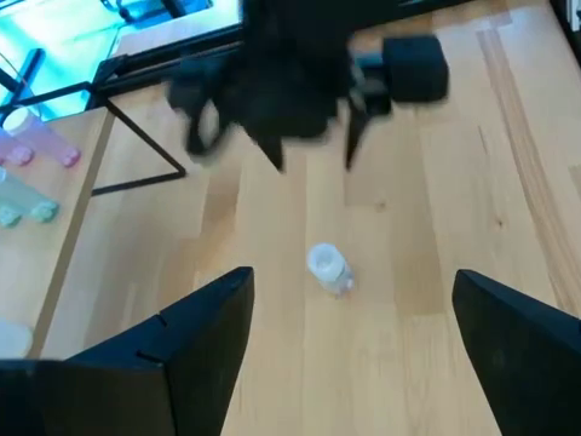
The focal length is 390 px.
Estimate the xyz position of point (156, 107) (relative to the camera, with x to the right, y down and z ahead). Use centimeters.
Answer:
(-22.4, -18.7, 67.9)

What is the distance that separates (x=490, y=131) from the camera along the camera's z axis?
433 millimetres

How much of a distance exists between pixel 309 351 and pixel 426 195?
208 mm

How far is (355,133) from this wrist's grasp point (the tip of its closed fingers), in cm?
19.6

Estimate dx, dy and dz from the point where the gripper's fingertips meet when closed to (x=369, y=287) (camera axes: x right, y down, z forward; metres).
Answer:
(0.064, 0.051, 0.289)

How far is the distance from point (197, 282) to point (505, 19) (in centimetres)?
53.1

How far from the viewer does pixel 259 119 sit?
0.207 meters

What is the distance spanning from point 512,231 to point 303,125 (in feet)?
0.900

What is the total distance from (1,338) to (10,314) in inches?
2.06

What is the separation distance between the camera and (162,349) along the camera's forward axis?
64 mm

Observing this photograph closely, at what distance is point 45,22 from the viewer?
126.71 inches

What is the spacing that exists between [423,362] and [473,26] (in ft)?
1.488

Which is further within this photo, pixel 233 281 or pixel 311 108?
pixel 311 108

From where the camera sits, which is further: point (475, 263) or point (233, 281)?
point (475, 263)

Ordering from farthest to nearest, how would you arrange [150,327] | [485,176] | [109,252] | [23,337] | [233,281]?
1. [109,252]
2. [485,176]
3. [23,337]
4. [233,281]
5. [150,327]

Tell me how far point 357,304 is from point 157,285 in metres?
0.253

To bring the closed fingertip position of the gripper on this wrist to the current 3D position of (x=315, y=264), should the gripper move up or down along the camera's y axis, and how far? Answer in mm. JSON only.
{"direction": "down", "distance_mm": 23}

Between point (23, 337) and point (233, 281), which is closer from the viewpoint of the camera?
point (233, 281)

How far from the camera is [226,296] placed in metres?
0.086

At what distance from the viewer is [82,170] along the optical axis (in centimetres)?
41.0

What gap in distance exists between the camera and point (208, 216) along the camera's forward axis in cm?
52.0

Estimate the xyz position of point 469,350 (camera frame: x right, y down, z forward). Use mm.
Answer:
(45, 33, 95)

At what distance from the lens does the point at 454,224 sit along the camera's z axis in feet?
1.300

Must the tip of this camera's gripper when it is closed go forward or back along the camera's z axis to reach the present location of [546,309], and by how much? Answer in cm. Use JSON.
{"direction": "back", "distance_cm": 3.2}

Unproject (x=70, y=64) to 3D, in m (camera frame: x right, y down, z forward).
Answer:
(-1.470, -1.028, 2.734)

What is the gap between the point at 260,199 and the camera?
0.503 meters

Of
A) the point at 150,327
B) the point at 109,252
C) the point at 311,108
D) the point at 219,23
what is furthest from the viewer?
the point at 219,23
